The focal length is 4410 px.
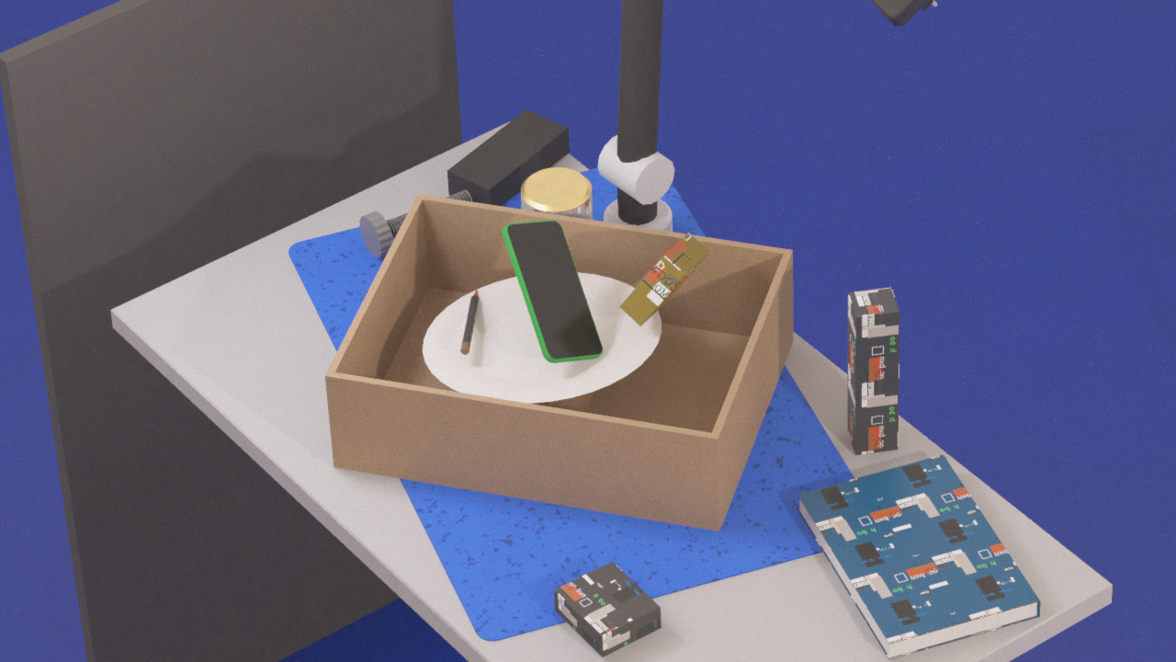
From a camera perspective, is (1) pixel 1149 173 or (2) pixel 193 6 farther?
(1) pixel 1149 173

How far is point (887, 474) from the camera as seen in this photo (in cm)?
435.3

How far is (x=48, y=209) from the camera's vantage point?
4.70 m

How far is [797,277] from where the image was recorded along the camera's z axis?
5.83 meters

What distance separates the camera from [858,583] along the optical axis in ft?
13.89

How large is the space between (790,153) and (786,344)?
1548mm

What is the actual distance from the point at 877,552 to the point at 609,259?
0.47 m

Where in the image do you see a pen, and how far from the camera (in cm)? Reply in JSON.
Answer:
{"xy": [469, 324], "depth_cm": 445.4}

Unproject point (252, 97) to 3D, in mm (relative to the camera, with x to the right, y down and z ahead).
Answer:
(-366, -254, 4802)

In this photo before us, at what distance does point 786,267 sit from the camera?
14.621 feet

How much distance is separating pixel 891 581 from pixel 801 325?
154.4 cm

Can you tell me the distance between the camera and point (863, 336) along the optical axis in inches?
169.86

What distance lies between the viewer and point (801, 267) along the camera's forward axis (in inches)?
230.33

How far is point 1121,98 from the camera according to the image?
611.0 centimetres

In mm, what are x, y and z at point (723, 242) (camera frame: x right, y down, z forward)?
(138, -90, 4487)

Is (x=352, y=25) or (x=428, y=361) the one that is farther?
(x=352, y=25)

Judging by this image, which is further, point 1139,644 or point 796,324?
point 796,324

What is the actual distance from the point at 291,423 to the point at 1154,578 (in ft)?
4.40
